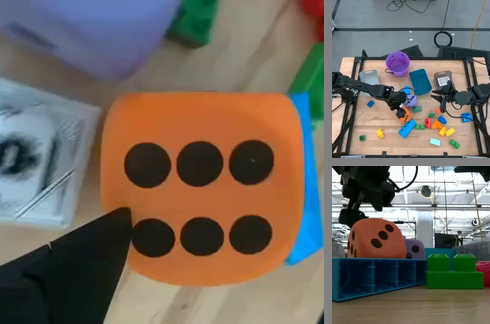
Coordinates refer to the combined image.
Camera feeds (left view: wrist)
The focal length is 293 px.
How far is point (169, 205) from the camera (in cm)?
10.9
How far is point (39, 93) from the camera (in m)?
0.14
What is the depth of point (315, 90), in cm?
21.0
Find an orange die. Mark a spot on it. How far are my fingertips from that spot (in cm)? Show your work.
Where the fingertips would meet: pixel (231, 216), depth ≈ 11.0 cm
Orange die: pixel (202, 184), depth ≈ 10.8 cm
Forward = object depth − fingertip depth = 10.8 − 11.0 = -0.2 cm
Right of the fingertips ≈ -1.1 cm
Down from the fingertips ≈ -1.2 cm
Distance = √(forward² + right² + down²) = √((-0.2)² + (-1.1)² + (-1.2)²) = 1.6 cm
